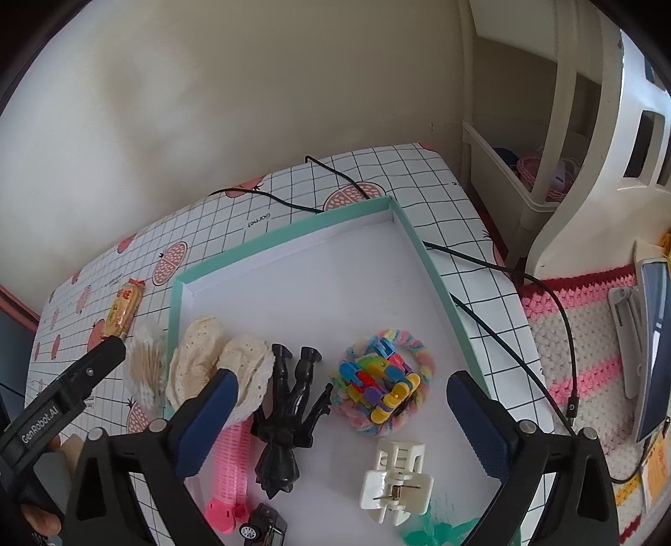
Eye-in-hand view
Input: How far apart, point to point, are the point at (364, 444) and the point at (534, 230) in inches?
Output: 10.6 inches
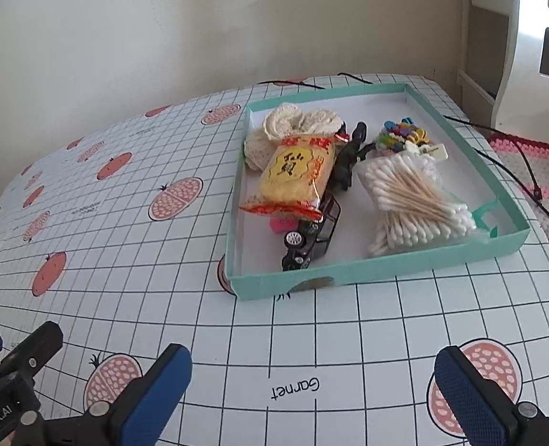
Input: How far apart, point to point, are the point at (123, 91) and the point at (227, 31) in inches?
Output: 12.2 inches
